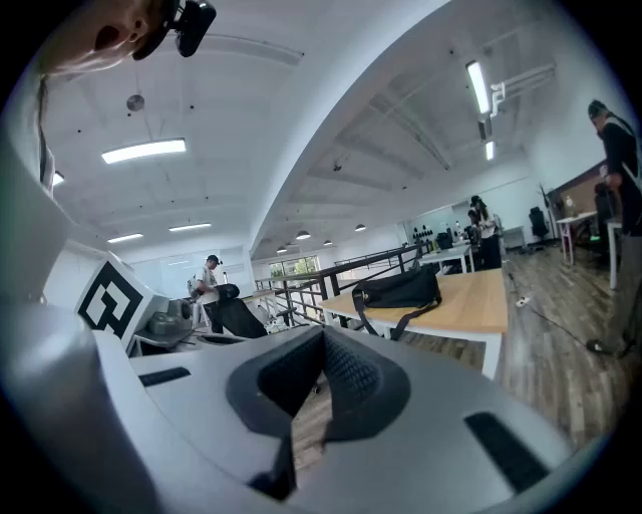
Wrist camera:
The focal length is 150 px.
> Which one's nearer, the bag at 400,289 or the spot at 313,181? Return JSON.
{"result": "bag at 400,289"}
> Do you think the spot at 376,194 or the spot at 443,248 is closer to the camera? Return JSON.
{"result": "spot at 443,248"}
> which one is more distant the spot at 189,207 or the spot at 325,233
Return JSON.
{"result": "spot at 325,233"}
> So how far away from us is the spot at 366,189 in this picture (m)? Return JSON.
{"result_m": 5.69}
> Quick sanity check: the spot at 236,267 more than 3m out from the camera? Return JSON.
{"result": true}
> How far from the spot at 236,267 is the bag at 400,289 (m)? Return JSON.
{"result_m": 5.68}
